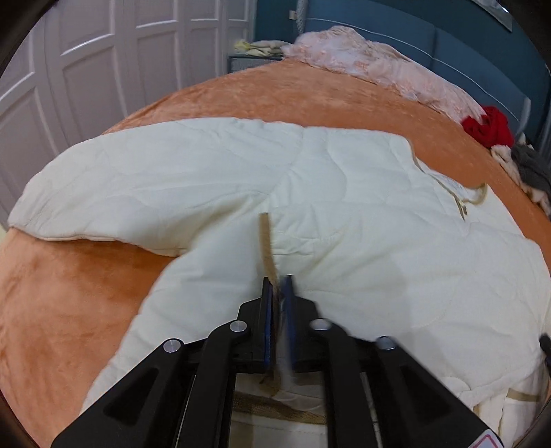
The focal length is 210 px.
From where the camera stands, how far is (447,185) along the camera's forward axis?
0.22m

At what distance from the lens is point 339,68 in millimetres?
770

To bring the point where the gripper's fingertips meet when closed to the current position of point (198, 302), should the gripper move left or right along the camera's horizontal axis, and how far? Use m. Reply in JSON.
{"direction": "left", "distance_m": 0.040}

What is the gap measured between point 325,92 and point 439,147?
0.32 meters

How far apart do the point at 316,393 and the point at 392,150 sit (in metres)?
0.26

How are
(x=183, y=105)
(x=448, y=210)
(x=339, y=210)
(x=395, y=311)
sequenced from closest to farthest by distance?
1. (x=395, y=311)
2. (x=339, y=210)
3. (x=448, y=210)
4. (x=183, y=105)

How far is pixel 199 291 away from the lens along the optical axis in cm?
10.6

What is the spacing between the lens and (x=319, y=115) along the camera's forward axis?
33.9 centimetres

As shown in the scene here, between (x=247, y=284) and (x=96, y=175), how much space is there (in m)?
0.19

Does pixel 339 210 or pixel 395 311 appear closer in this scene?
pixel 395 311

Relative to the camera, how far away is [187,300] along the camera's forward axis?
10.2 centimetres

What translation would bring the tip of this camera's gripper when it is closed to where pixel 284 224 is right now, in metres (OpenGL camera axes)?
(0.006, 0.039, -0.004)

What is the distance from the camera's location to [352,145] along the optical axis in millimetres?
219

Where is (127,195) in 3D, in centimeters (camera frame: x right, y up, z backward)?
(-11.1, 2.7, -13.0)

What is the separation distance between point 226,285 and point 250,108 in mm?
326

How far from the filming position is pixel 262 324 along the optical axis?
3.16 inches

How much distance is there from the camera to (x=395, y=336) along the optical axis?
0.10 metres

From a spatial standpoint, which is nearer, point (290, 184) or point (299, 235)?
point (299, 235)

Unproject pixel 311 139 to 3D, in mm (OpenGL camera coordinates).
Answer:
(37, 99, -213)

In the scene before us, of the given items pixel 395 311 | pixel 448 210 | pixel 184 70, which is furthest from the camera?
pixel 184 70

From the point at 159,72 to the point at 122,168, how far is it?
1.10 meters

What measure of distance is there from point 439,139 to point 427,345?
1.828ft

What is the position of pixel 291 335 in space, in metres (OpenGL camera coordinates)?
(0.006, -0.040, -0.076)

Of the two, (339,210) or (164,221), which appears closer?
(164,221)

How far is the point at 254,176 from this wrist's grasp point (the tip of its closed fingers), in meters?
0.08

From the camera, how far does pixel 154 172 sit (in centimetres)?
14.7

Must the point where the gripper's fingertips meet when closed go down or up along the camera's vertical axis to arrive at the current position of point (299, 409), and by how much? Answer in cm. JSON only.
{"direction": "down", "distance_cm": 5.9}
